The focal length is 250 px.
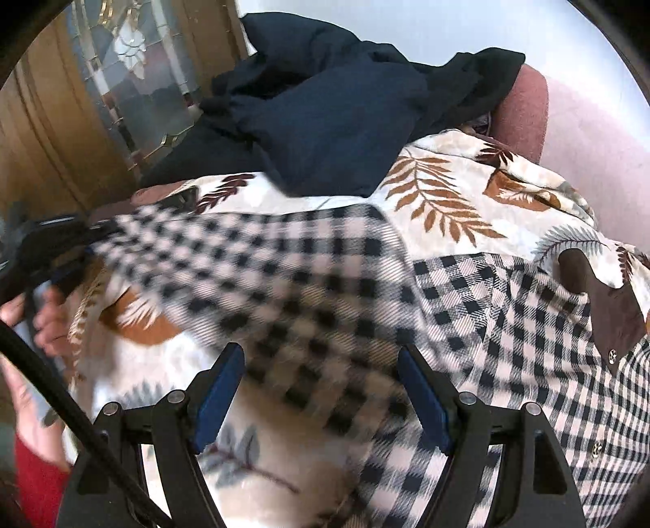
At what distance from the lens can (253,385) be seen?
0.162 metres

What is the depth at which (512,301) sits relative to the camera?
17.3 cm

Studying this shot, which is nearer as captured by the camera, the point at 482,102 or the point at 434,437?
the point at 434,437

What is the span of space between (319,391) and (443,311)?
0.380ft

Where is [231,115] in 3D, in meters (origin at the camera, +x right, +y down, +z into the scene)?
(-0.147, -0.271, 0.330)

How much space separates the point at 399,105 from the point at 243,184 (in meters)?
0.237

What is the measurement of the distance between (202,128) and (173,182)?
11.7cm

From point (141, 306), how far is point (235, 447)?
177 millimetres

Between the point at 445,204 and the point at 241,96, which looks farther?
the point at 241,96

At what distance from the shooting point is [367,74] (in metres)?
0.227

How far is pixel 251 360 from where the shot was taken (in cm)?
17.2

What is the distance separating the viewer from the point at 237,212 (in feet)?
0.954

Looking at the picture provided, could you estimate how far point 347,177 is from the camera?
0.266m

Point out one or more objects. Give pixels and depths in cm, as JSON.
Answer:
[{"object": "dark navy garment", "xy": [345, 122], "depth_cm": 24.1}, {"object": "checked shirt", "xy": [528, 325], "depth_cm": 16.2}, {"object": "fleece blanket", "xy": [443, 195], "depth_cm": 25.3}]

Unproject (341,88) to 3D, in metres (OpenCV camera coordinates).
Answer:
(0.025, -0.223, 0.230)

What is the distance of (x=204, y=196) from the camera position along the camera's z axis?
1.070 ft

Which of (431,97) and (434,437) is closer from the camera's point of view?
(434,437)

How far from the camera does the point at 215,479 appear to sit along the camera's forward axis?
12.6 centimetres
